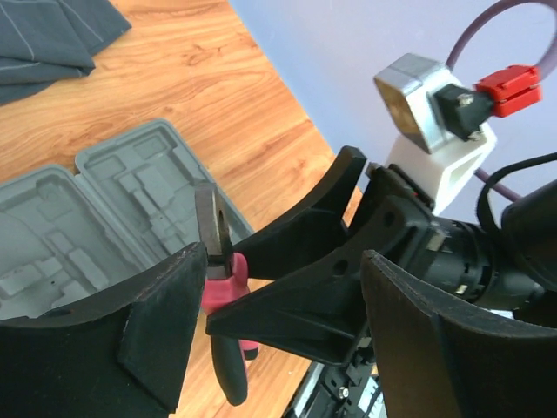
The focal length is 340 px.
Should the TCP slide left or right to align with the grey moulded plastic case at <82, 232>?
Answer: left
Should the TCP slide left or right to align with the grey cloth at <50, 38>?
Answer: left
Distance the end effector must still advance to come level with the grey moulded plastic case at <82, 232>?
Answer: approximately 10.0 centimeters
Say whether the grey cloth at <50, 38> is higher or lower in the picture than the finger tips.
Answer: higher
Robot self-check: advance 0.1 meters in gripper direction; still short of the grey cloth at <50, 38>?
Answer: yes
